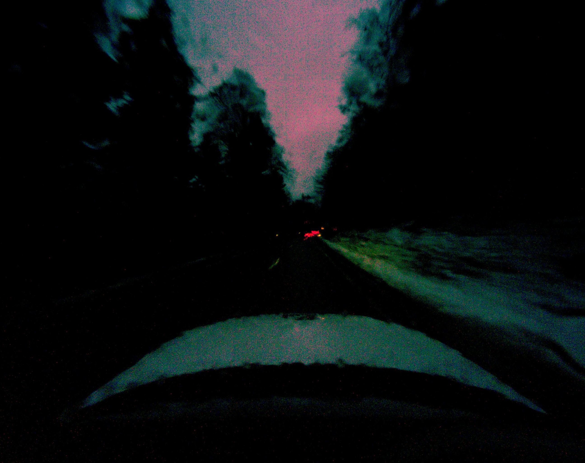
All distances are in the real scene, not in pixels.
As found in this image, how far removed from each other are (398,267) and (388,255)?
5.68 ft

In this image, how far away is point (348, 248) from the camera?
16.6 m

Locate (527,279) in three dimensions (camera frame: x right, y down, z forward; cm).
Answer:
(449, 96, 426)

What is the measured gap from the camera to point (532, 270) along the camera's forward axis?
173 inches

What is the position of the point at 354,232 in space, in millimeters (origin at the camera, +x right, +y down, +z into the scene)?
(4988, 243, 18871)

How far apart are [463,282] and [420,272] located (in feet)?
6.12

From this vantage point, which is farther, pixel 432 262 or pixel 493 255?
pixel 432 262

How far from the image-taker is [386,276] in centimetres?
681

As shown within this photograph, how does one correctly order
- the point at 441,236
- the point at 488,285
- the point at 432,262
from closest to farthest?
the point at 488,285
the point at 432,262
the point at 441,236

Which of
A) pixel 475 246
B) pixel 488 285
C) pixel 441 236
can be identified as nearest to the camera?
pixel 488 285

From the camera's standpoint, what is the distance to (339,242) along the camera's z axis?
21.5 metres

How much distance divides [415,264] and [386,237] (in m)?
4.21

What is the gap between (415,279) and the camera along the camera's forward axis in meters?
6.22

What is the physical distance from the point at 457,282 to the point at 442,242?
270 centimetres

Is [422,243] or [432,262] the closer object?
[432,262]

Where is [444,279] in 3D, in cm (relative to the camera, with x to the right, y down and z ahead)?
(392, 129, 582)

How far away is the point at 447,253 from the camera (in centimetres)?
684

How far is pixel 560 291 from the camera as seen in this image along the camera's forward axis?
12.0ft

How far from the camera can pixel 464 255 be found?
20.3ft

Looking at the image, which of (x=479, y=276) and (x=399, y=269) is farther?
(x=399, y=269)

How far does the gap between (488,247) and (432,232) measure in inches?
113

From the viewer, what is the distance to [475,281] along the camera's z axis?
5.07 metres

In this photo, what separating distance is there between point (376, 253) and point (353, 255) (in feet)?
5.51
